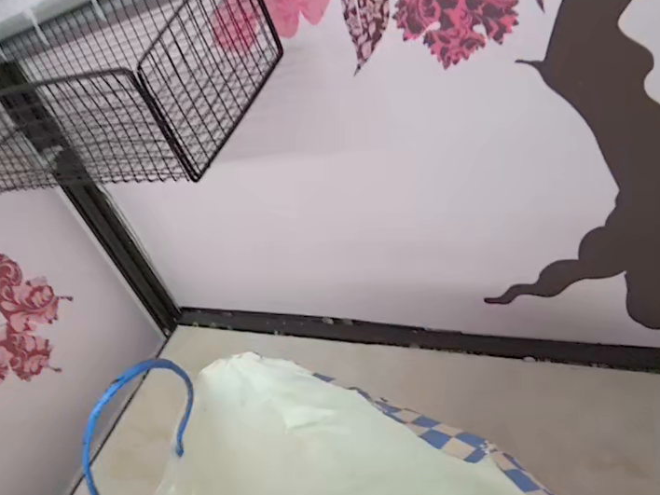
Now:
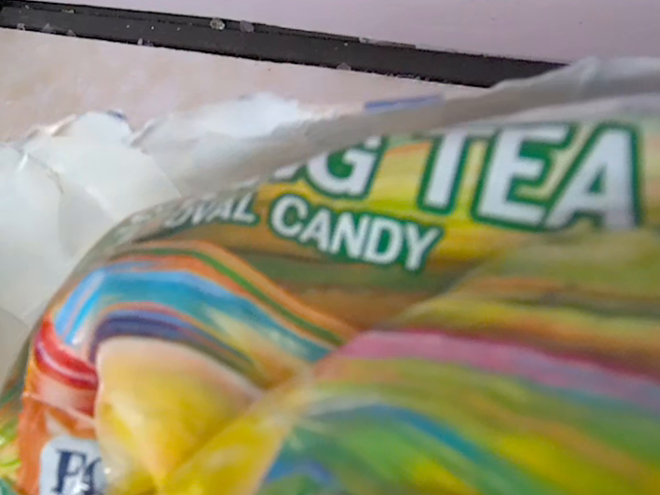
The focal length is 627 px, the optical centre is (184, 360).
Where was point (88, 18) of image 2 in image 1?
[240, 318]
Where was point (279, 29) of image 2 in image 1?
[369, 323]
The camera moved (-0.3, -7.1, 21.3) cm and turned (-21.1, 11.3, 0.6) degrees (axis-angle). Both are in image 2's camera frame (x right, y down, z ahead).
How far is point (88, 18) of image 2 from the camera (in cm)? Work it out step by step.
Same point in image 1: (240, 318)
Lens distortion: small, but non-square pixels can throw off triangulation
Depth by eye ≈ 55.1 cm
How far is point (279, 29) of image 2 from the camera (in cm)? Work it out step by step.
Same point in image 1: (369, 323)
Lens distortion: small, but non-square pixels can throw off triangulation
Depth by eye ≈ 48.5 cm
